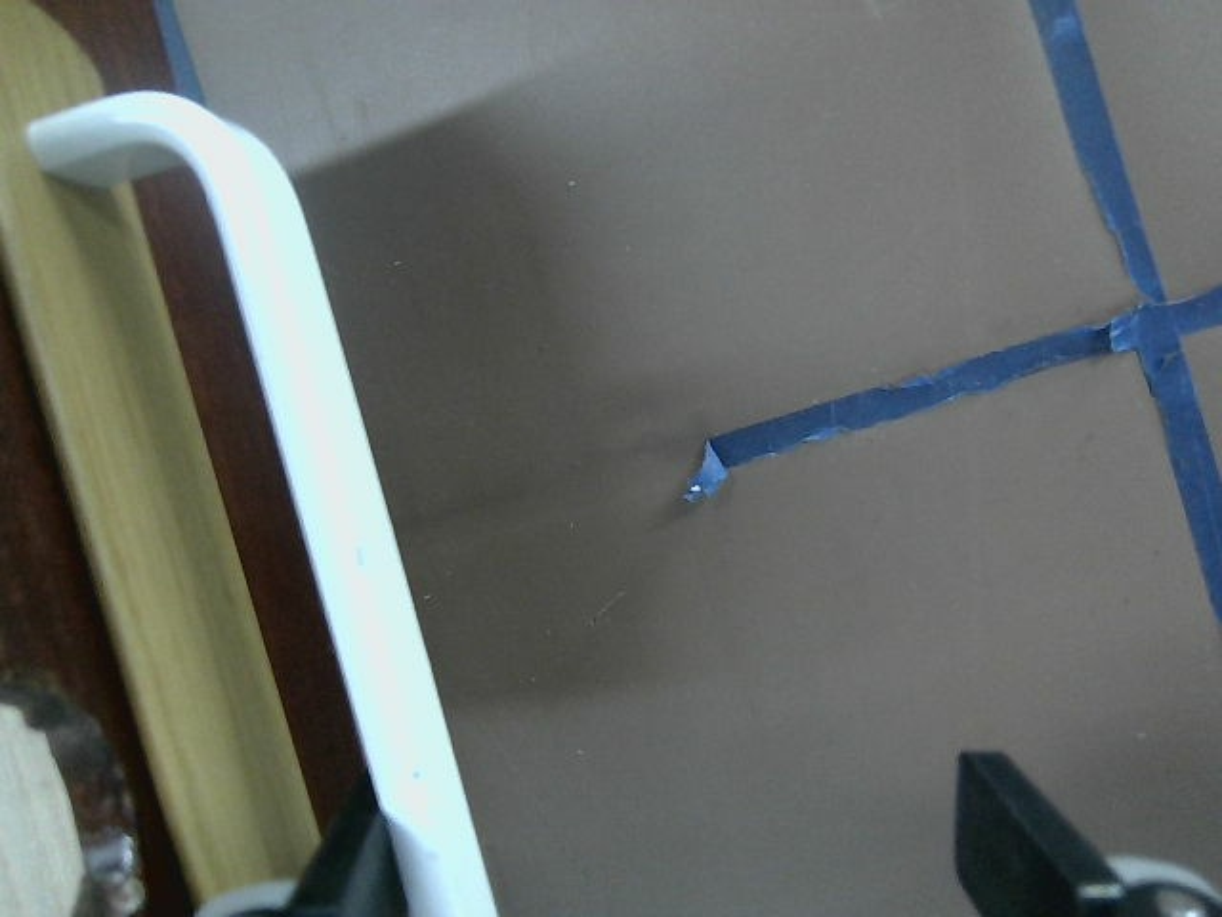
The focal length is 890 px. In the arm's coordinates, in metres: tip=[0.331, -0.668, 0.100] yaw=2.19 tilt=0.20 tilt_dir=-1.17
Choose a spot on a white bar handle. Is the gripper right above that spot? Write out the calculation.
White bar handle: pixel (107, 142)
Spot straight below the gripper: (728, 638)
Gap right in the picture ≈ -0.079 m
Gap up in the picture ≈ 0.109 m
Picture right, in the arm's axes = (cos(yaw), sin(yaw)) = (cos(2.19), sin(2.19)) = (-0.580, 0.814)
Picture up, in the arm's axes = (-sin(yaw), cos(yaw)) = (-0.814, -0.580)
Move = gap right × picture right + gap up × picture up = -0.079 × (-0.580, 0.814) + 0.109 × (-0.814, -0.580) = (-0.043, -0.128) m
New position = tip + move = (0.331, -0.668) + (-0.043, -0.128) = (0.288, -0.796) m
Distance to move = √((-0.043)² + (-0.128)²) = 0.135 m
Lined up (within 0.02 m)? 0.135 ≥ 0.02, so no
